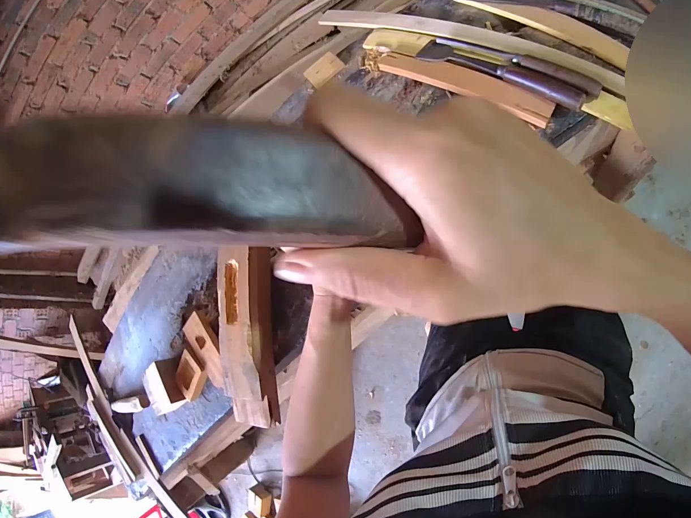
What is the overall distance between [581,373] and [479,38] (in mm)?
518

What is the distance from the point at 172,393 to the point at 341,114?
0.723 meters

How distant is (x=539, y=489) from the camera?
148 mm

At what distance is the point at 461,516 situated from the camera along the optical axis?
161 millimetres

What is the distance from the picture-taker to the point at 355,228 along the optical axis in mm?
116

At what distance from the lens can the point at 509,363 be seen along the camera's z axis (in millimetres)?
355

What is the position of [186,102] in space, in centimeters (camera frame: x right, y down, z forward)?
(-67.6, -62.8, 120.7)

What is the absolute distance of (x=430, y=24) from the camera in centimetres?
50.0

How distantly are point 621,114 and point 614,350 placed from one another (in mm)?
366

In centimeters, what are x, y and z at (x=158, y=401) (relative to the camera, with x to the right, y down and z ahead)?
(-42.5, 28.4, 63.3)

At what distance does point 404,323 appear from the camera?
3.778 feet

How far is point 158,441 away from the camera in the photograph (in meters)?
0.735

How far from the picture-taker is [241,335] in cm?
55.0

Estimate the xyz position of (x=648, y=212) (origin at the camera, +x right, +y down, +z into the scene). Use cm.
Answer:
(99.6, -19.3, 83.6)

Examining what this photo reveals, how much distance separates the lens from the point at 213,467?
1.125 m
